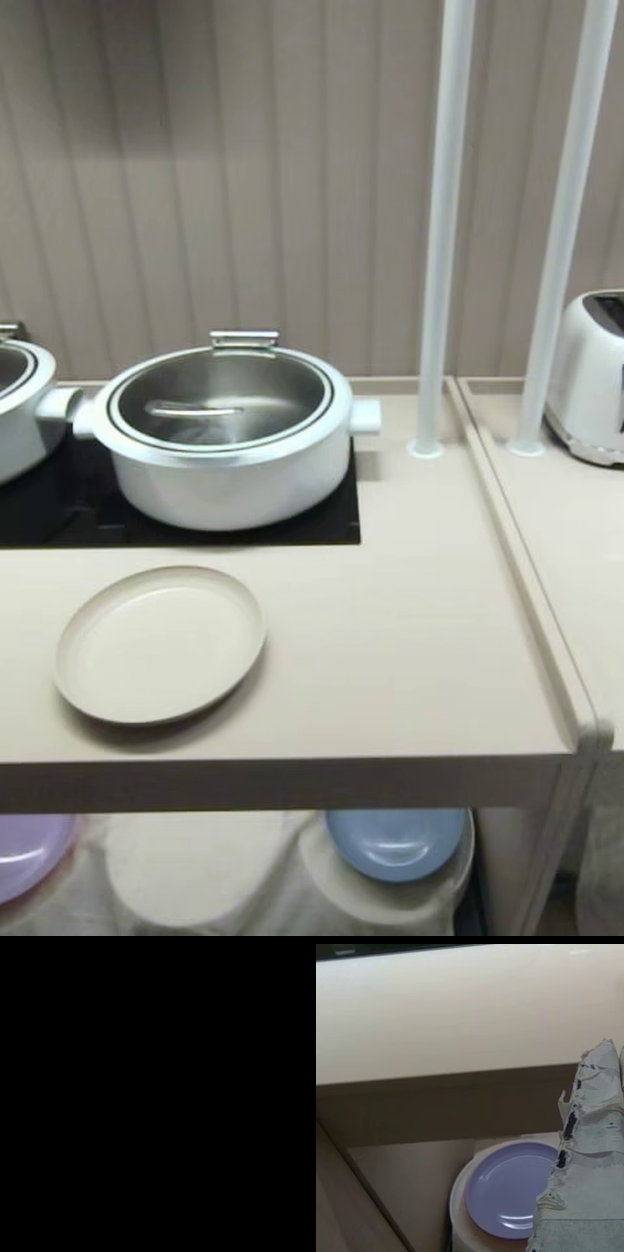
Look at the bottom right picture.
Prompt: Work out how far the lilac plate near (505, 1188) is from the camera's viewpoint.
Response: Approx. 32.7 inches

Prompt: Give the depth of the spot at pixel (579, 970) relative to the camera.
Response: Approx. 20.8 inches

Prompt: The spot at pixel (500, 1077) from the lilac plate near (505, 1188), distance?
Response: Approx. 17.5 inches

Prompt: As seen in the photo, which lies farther from the camera: the spot at pixel (523, 1197) or the spot at pixel (465, 960)?
Response: The spot at pixel (523, 1197)

Prompt: Next: depth of the spot at pixel (471, 980) minus depth of the spot at pixel (500, 1077).
Response: Approx. 5.4 inches

Prompt: Measure the straight-line distance from the spot at pixel (471, 980) to the spot at pixel (413, 971).
Response: Approx. 3.6 inches

